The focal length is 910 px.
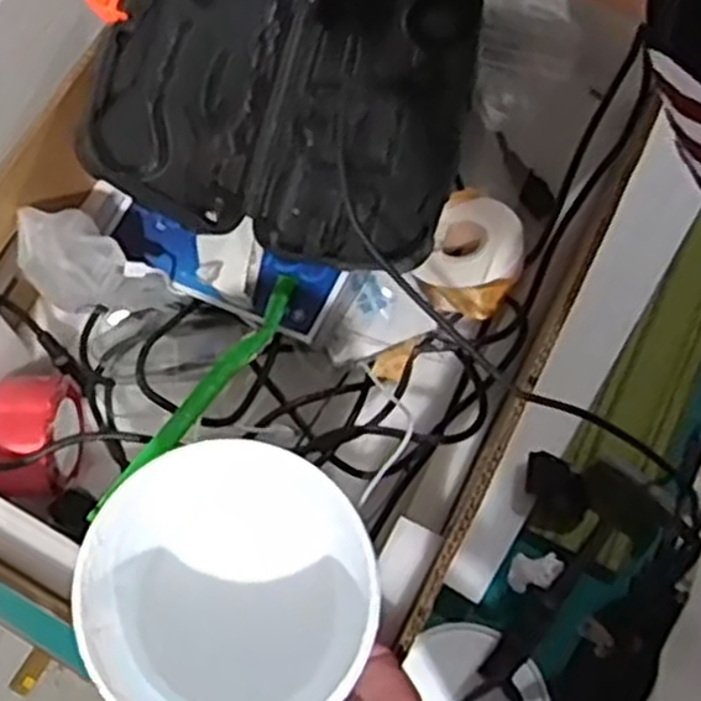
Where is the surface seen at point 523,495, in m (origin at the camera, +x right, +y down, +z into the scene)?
(0.139, 0.116, 0.734)

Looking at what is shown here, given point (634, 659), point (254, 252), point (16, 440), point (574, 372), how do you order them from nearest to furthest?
point (634, 659)
point (16, 440)
point (254, 252)
point (574, 372)

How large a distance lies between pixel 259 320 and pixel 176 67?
200 millimetres

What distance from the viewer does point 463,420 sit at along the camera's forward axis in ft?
2.199

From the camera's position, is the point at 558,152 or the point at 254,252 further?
the point at 558,152

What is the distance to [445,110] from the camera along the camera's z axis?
692mm

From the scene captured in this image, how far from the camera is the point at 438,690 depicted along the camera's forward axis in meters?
0.684

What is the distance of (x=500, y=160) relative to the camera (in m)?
0.843

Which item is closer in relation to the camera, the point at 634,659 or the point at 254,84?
the point at 634,659

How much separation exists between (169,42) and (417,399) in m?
0.333

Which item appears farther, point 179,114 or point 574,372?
point 574,372

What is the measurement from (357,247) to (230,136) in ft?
0.467

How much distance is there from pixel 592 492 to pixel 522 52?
14.95 inches

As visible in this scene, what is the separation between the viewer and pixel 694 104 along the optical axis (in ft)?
1.230

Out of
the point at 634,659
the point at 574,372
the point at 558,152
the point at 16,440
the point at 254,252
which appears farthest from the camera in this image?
the point at 558,152

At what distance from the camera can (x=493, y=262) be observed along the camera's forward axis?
73.0 cm

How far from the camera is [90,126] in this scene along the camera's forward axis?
0.608 m

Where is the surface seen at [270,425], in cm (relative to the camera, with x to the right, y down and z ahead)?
(-6.0, 5.6, 67.3)

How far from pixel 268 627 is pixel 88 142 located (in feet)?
1.123

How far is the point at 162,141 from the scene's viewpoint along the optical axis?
2.176 ft

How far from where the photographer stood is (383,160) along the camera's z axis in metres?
0.691

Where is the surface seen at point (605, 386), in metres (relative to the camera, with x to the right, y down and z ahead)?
(0.216, 0.030, 0.779)

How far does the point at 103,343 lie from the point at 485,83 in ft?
1.318
